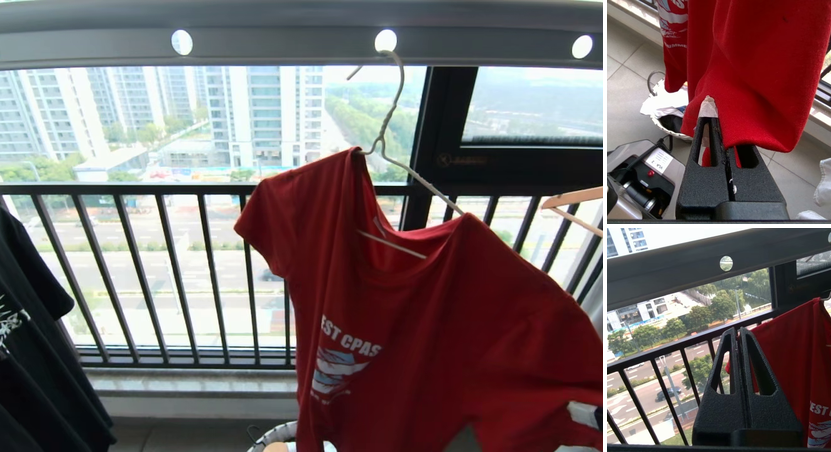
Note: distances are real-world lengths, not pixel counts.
As the crow flies, the spot at x=650, y=180 to the spot at x=629, y=114 is 53.2 centimeters.
distance from the spot at x=613, y=198 to the spot at x=652, y=189 is roughly 64.6 centimeters
The spot at x=629, y=114 has a depth from the camera of 125.8 centimeters.
The spot at x=626, y=71 lies at roughly 137.0 centimeters from the camera.
From the viewpoint of this photo, the spot at x=650, y=180 is 90.6 centimeters away.
The Euclidean distance from the spot at x=812, y=116 to the spot at x=626, y=71 measures 121.2 centimeters.
From where the picture was taken, the spot at x=657, y=65 is about 140.7 centimeters away.
The z-distance from the camera to the spot at x=812, y=116 is 107.0 centimeters.
